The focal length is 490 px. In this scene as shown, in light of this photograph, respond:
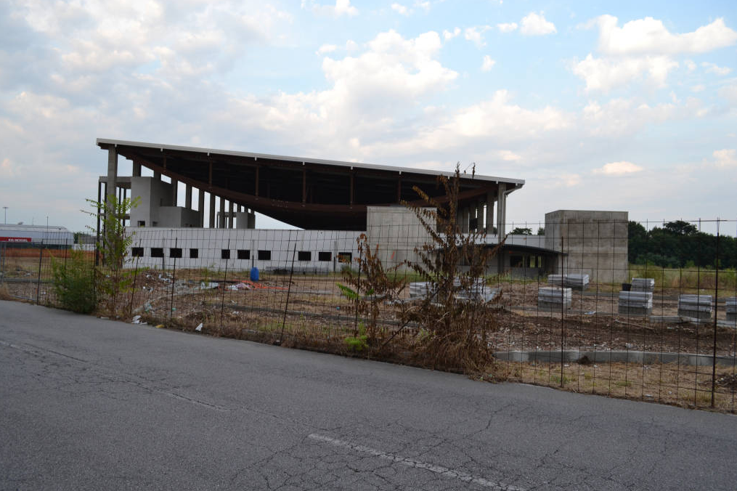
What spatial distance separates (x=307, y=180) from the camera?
5111 cm

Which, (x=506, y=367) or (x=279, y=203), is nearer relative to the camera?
(x=506, y=367)

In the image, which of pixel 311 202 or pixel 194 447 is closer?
pixel 194 447

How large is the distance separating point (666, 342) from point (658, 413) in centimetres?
759

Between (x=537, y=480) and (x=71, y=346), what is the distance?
845 cm

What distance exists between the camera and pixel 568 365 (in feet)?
29.8

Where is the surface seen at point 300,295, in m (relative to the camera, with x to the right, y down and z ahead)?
(-2.98, 2.20, 21.83)

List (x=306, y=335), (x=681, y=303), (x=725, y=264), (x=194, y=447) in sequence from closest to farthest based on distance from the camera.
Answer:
(x=194, y=447)
(x=725, y=264)
(x=306, y=335)
(x=681, y=303)

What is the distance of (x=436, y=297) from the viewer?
850 centimetres

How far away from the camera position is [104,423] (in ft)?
16.2

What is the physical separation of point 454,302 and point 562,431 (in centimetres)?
338

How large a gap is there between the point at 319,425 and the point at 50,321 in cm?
1042

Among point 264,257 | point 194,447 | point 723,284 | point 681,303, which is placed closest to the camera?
point 194,447

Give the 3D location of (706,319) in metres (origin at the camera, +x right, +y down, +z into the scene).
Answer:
(11.29, 2.48, 16.46)

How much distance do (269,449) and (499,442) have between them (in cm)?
215

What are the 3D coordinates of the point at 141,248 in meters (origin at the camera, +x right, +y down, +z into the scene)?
(-18.21, 0.21, 39.63)

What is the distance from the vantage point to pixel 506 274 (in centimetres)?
864

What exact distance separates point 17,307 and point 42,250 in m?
4.77

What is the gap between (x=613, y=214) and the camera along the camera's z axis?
40768 millimetres

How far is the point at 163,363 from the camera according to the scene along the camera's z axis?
310 inches

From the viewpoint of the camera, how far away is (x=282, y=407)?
565 cm

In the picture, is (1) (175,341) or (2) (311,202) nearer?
(1) (175,341)

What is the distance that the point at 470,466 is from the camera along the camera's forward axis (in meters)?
4.12
